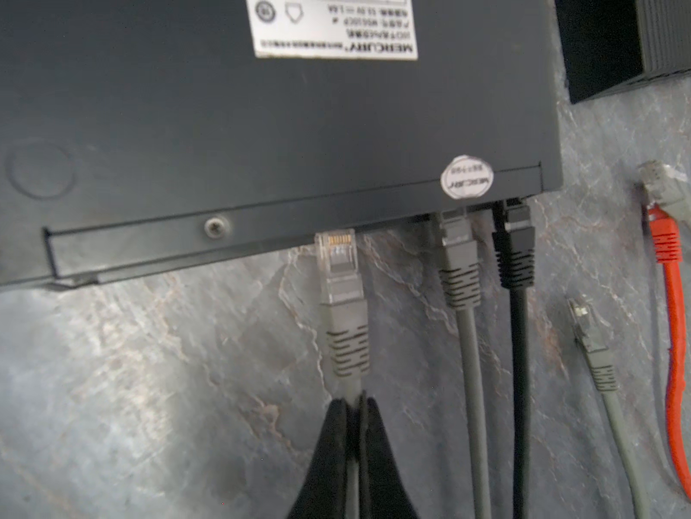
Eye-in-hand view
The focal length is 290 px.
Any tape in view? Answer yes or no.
No
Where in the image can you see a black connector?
<514, 251>
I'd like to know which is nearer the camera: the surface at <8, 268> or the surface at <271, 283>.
The surface at <8, 268>
